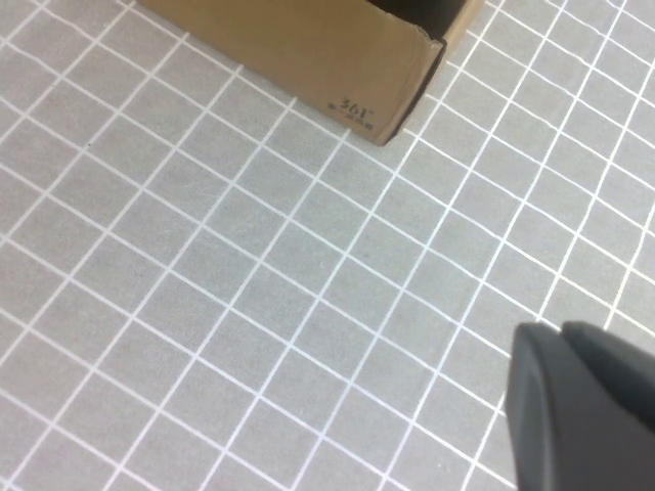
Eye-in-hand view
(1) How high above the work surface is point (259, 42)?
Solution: 4.0 centimetres
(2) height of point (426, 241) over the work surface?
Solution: 0.0 centimetres
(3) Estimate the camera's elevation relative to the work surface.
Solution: 40.5 centimetres
